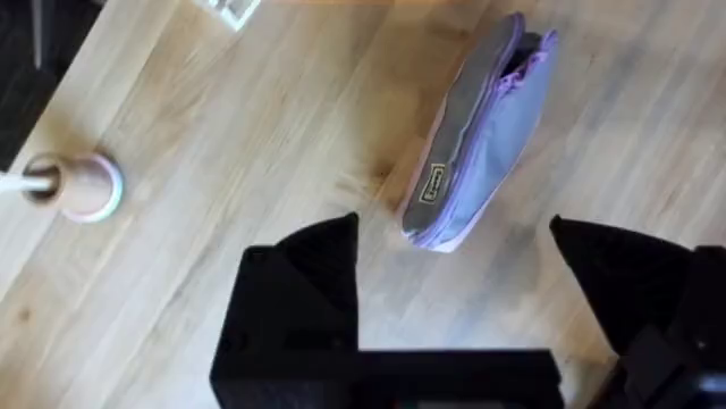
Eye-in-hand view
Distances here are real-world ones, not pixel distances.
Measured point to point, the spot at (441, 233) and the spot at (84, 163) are 0.400 m apart.
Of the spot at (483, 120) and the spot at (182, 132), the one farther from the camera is the spot at (182, 132).
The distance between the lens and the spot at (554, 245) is 0.420 m.
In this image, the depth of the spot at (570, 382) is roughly 0.410 m.
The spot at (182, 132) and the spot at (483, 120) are 0.342 m apart.
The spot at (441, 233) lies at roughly 0.383 m from the camera.
